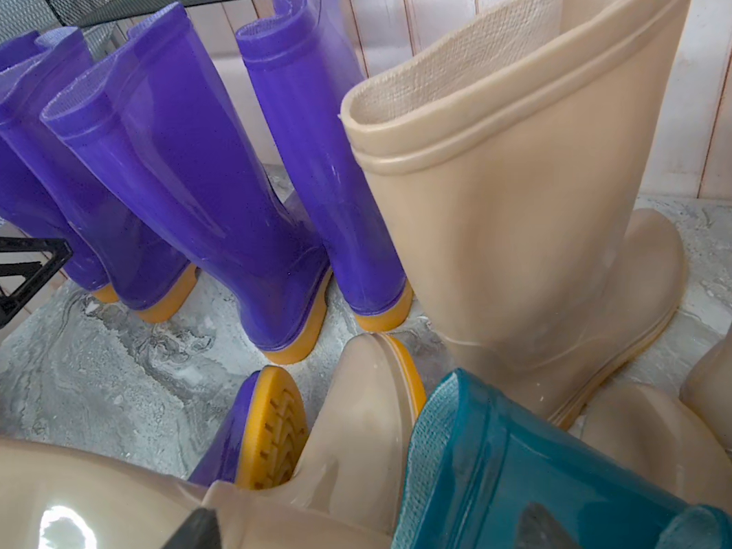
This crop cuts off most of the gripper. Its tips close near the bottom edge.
(1) In gripper terms, how much left/right and up/down until the tool tip points at the purple boot @ column 143, row 117? (in centimetres) Reply in plain English.
Solution: That's 15.4 cm left and 3.6 cm up.
(2) Camera-to-beige boot @ column 500, row 134 range? (in centimetres) Reply in plain English.
Solution: 15.6 cm.
(3) How much reach is still needed along the approach axis to get level with the purple boot @ column 143, row 117? (in centimetres) Reply in plain English.
Solution: 25.2 cm more.
(4) In this wrist-cam shot, should you move up or down to point straight at the beige boot @ column 500, row 134? Reply in plain English.
Solution: Up, as the camera sees it.
(5) How far do I shift left or right to line up with the beige boot @ column 500, row 134? (in centimetres) Reply in plain English.
Solution: 4.2 cm right or so.
